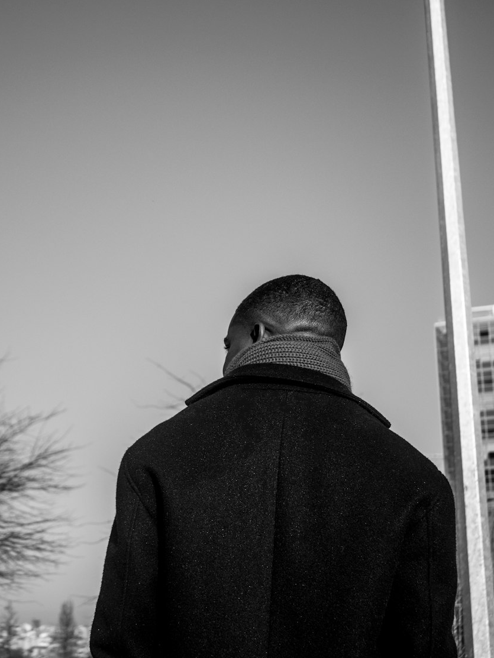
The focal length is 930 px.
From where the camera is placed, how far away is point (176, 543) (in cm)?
167

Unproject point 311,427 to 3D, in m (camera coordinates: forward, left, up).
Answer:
(1.74, -0.12, -0.19)

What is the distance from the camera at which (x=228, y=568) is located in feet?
5.43

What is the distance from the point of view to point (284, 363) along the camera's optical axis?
1810 millimetres

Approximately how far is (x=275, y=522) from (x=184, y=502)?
0.55 feet

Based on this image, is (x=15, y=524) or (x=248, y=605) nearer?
(x=248, y=605)

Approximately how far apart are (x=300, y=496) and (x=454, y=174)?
3003 mm

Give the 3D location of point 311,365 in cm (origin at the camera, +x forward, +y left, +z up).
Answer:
(182, -13, -7)

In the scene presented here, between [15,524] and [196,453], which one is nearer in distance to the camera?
[196,453]

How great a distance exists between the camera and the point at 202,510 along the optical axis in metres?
1.69

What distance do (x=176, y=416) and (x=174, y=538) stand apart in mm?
233

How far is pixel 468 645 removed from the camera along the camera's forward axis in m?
3.50

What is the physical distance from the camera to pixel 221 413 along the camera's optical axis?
1.77 m

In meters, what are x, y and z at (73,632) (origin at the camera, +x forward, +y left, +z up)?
(58.96, 11.07, -19.34)

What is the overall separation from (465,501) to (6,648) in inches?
3019

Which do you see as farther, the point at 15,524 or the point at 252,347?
the point at 15,524

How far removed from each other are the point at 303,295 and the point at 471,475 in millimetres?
1999

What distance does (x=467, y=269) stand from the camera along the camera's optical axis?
4123 mm

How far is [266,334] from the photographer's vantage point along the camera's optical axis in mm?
1921

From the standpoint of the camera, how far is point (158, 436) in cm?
174

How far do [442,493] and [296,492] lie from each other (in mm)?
283
